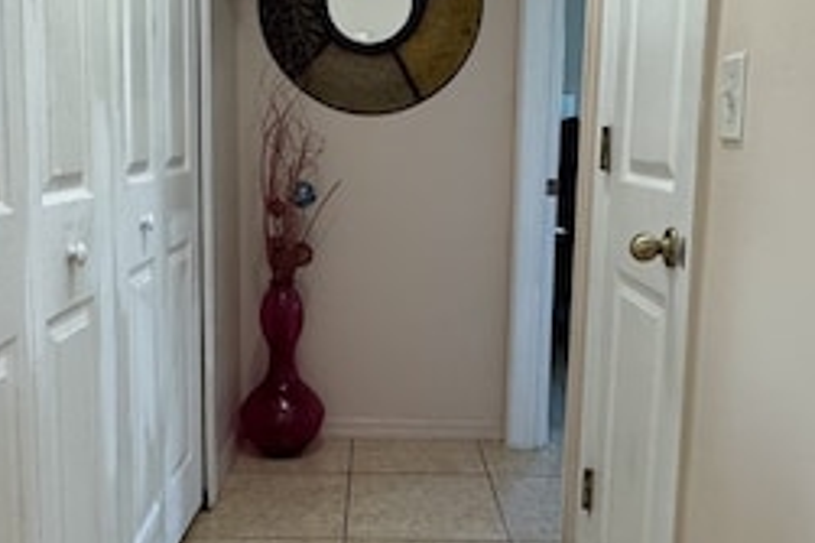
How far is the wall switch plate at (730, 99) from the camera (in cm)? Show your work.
Edges: (732, 52), (728, 146)
Physical size ≈ 13.1 cm
Size in the image = √((732 − 728)² + (146 − 52)²) = 94 px
Focal length ≈ 830 px
Depth = focal length × physical size / size in the image = 830 × 13.1 / 94 = 115.7 cm
